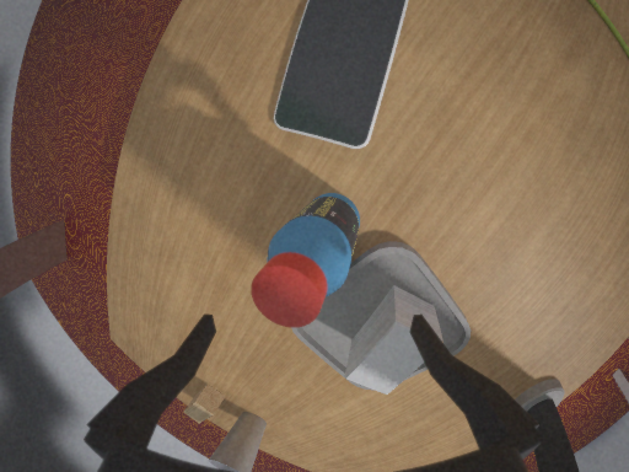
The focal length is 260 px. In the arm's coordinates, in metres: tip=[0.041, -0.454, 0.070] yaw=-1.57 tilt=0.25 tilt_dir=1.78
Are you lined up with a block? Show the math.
Block: pixel (388, 342)
Where the gripper would land: (324, 296)
Offset right in the image ~ 0.040 m
Offset up in the image ~ -0.060 m
Image right, in the arm's axes = (cos(yaw), sin(yaw)) = (cos(-1.57), sin(-1.57)) = (0.001, -1.000)
Image up, in the arm's axes = (-sin(yaw), cos(yaw)) = (1.000, 0.001)
Move = offset right * image right + offset up * image up = 0.040 * (0.001, -1.000) + (-0.060) * (1.000, 0.001) = (-0.060, -0.040) m
Goal = tip + move = (0.041, -0.454) + (-0.060, -0.040) = (-0.019, -0.494) m
Distance to move = sqrt((-0.060)**2 + (-0.040)**2) = 0.072 m
Lined up (within 0.02 m)? 0.072 >= 0.02, so no
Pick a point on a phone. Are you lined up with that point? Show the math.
Phone: pixel (339, 69)
Where the gripper would land: (324, 296)
Offset right in the image ~ -0.008 m (as if seen from straight overhead; perspective puts the point's pixel right of the landing spot)
Offset up in the image ~ 0.125 m
Image right, in the arm's axes = (cos(yaw), sin(yaw)) = (cos(-1.57), sin(-1.57)) = (0.001, -1.000)
Image up, in the arm's axes = (-sin(yaw), cos(yaw)) = (1.000, 0.001)
Move = offset right * image right + offset up * image up = -0.008 * (0.001, -1.000) + 0.125 * (1.000, 0.001) = (0.125, 0.008) m
Goal = tip + move = (0.041, -0.454) + (0.125, 0.008) = (0.166, -0.446) m
Distance to move = sqrt(0.125**2 + 0.008**2) = 0.125 m
Lined up (within 0.02 m)? 0.125 >= 0.02, so no
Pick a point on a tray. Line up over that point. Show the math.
Tray: pixel (367, 298)
Where the gripper would land: (324, 296)
Offset right in the image ~ 0.021 m
Offset up in the image ~ -0.057 m
Image right, in the arm's axes = (cos(yaw), sin(yaw)) = (cos(-1.57), sin(-1.57)) = (0.001, -1.000)
Image up, in the arm's axes = (-sin(yaw), cos(yaw)) = (1.000, 0.001)
Move = offset right * image right + offset up * image up = 0.021 * (0.001, -1.000) + (-0.057) * (1.000, 0.001) = (-0.057, -0.021) m
Goal = tip + move = (0.041, -0.454) + (-0.057, -0.021) = (-0.016, -0.475) m
Distance to move = sqrt((-0.057)**2 + (-0.021)**2) = 0.061 m
Already lined up (within 0.02 m)? 0.061 >= 0.02, so no
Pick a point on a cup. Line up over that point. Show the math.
Cup: pixel (240, 444)
Where the gripper would land: (324, 296)
Offset right in the image ~ -0.125 m
Offset up in the image ~ -0.325 m
Image right, in the arm's axes = (cos(yaw), sin(yaw)) = (cos(-1.57), sin(-1.57)) = (0.001, -1.000)
Image up, in the arm's axes = (-sin(yaw), cos(yaw)) = (1.000, 0.001)
Move = offset right * image right + offset up * image up = -0.125 * (0.001, -1.000) + (-0.325) * (1.000, 0.001) = (-0.325, 0.125) m
Goal = tip + move = (0.041, -0.454) + (-0.325, 0.125) = (-0.284, -0.329) m
Distance to move = sqrt((-0.325)**2 + 0.125**2) = 0.348 m
Already lined up (within 0.02 m)? 0.348 >= 0.02, so no
